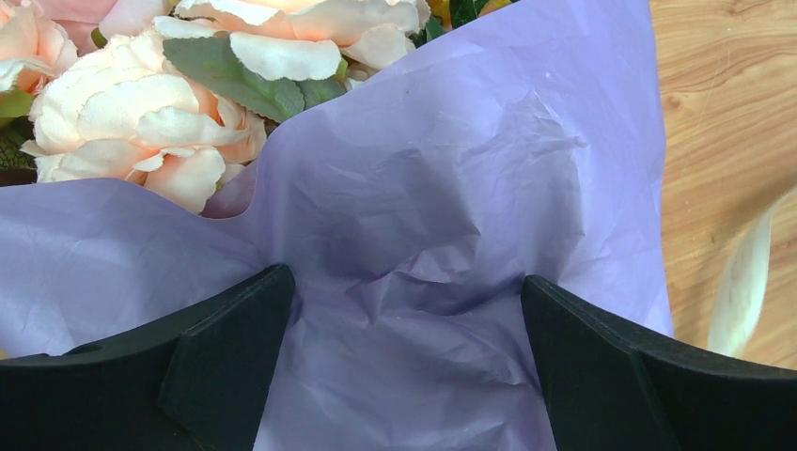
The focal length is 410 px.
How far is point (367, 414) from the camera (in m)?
0.12
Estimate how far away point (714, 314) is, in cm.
24.1
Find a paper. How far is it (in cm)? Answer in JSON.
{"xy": [466, 178], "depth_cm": 11.4}
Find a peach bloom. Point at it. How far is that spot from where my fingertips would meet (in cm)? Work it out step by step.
Where the fingertips would meet: pixel (403, 280), depth ≈ 14.9 cm
Peach bloom: pixel (131, 124), depth ≈ 10.4 cm
Forward = object depth - fingertip depth = 10.4 - 14.9 = -4.5 cm
Right of the fingertips ≈ -7.0 cm
Down from the fingertips ≈ -4.6 cm
Total distance = sqrt(forward^2 + right^2 + down^2) = sqrt((-4.5)^2 + (-7.0)^2 + (-4.6)^2) = 9.5 cm
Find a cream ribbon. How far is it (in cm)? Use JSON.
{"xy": [742, 282], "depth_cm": 23.9}
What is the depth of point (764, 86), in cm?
27.8
